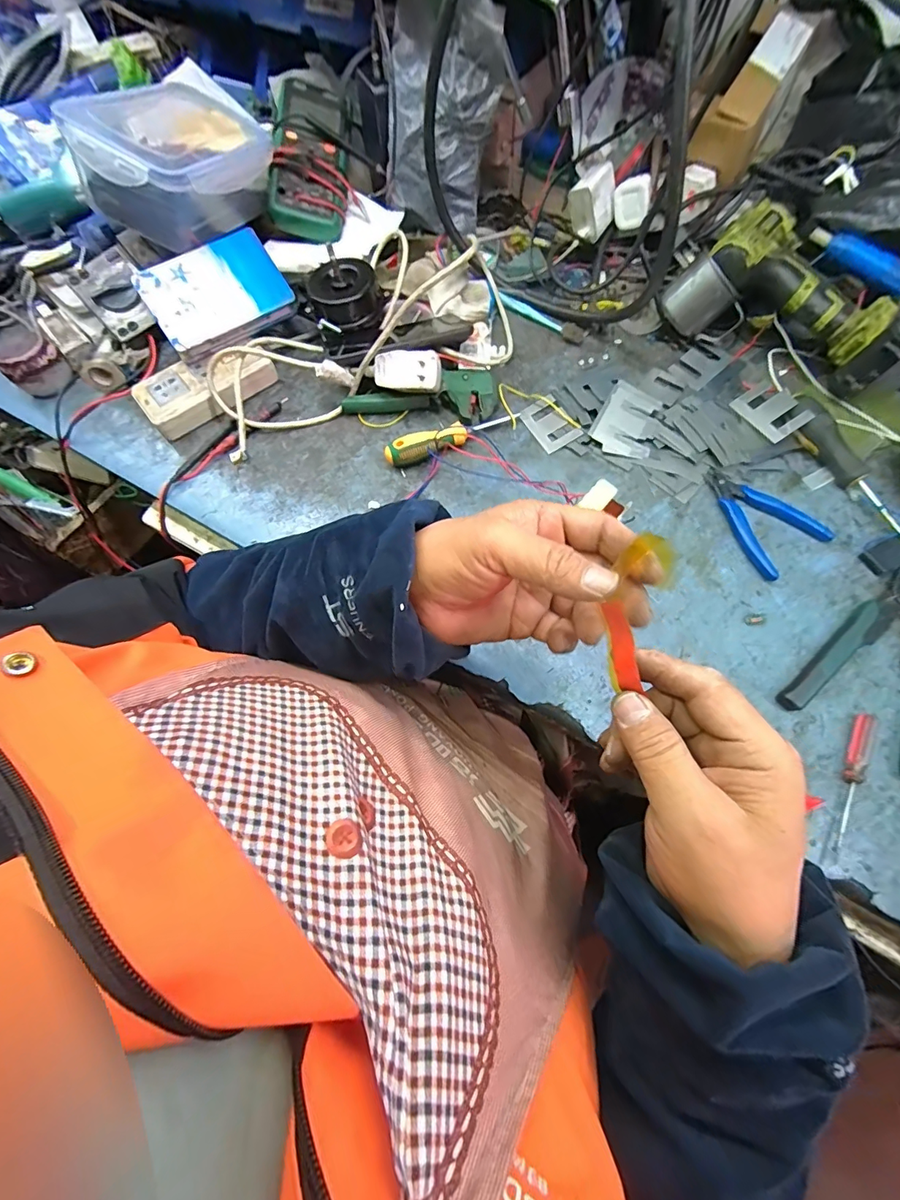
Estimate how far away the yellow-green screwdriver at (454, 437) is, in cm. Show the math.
Opposite edges: (385, 458), (509, 417)
Actual span across the view ≈ 14.1 cm
Span in pixels = √((509 − 385)² + (458 − 417)²) = 131 px
Focal length ≈ 460 px
Distance = focal length × actual span / span in pixels = 460 × 14.1 / 131 = 49.5 cm
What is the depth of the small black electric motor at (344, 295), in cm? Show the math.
Opposite edges: (307, 295), (382, 296)
Actual span across the view ≈ 8.9 cm
Span in pixels = √((382 − 307)² + (296 − 295)²) = 75 px
Distance = focal length × actual span / span in pixels = 460 × 8.9 / 75 = 54.6 cm
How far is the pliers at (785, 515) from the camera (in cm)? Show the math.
Opposite edges: (708, 474), (778, 573)
Actual span across the view ≈ 11.8 cm
Span in pixels = √((778 − 708)² + (573 − 474)²) = 121 px
Distance = focal length × actual span / span in pixels = 460 × 11.8 / 121 = 44.9 cm
